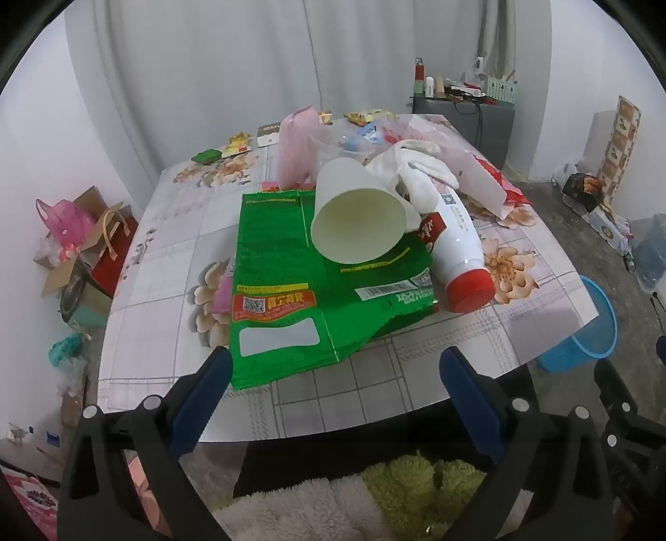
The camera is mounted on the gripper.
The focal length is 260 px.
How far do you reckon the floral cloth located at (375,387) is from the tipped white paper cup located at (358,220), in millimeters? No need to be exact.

125

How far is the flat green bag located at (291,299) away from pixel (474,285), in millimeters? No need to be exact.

132

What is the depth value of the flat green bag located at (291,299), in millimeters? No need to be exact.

176

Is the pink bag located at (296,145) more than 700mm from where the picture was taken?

No

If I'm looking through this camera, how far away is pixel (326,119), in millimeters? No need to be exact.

527

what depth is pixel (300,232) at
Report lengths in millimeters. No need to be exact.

246

